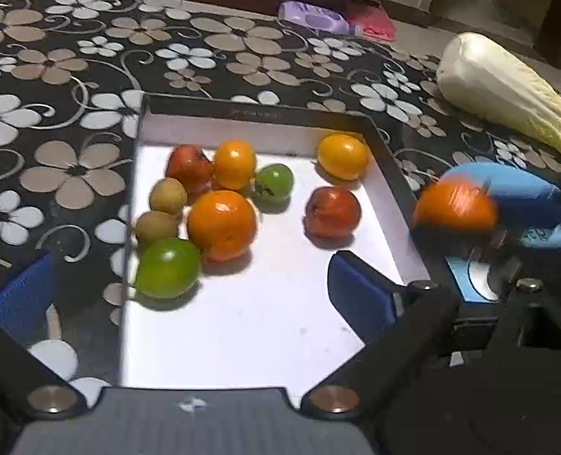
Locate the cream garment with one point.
Can't see any cream garment.
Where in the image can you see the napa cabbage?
(x=509, y=93)
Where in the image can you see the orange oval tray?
Orange oval tray not found.
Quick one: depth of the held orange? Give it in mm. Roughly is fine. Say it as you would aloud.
Two hundred eleven millimetres.
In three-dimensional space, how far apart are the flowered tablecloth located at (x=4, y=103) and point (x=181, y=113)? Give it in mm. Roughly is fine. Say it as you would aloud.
One hundred fifty-one millimetres.
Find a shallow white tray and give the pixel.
(x=259, y=333)
